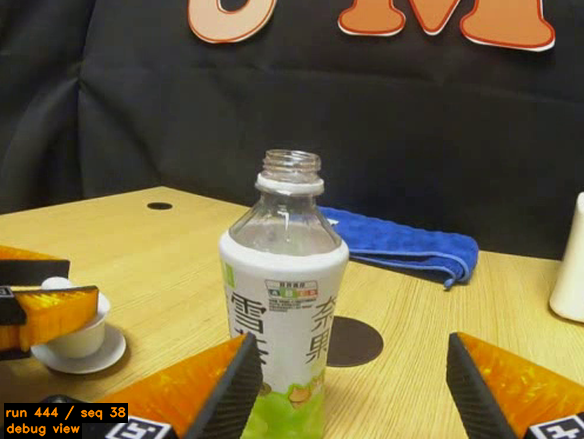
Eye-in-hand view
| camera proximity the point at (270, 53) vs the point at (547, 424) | point at (547, 424) |
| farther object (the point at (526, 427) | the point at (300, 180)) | point at (300, 180) |
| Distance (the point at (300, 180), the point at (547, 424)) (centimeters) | 12.7 |
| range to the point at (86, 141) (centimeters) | 88.7 |
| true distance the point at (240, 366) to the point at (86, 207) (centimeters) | 67.8 |
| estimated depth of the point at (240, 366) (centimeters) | 13.0 |
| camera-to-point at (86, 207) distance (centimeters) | 67.7 |
